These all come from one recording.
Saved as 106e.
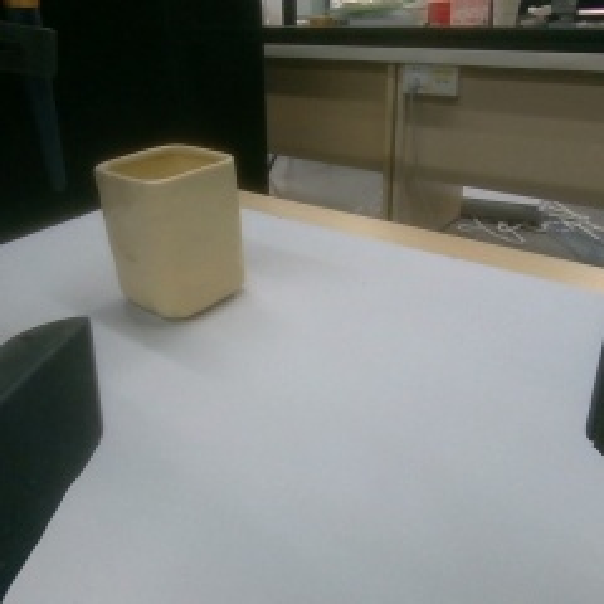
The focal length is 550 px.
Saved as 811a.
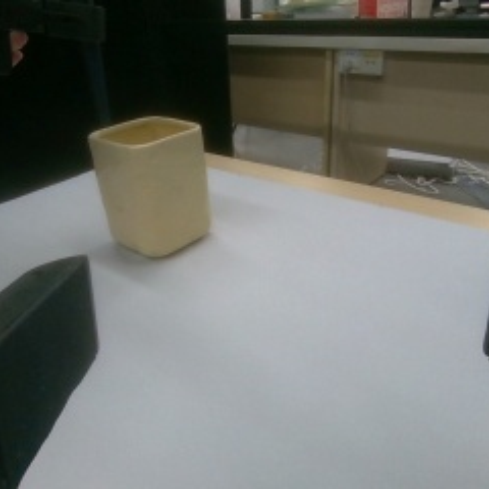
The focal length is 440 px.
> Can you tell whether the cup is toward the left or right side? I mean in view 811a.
left
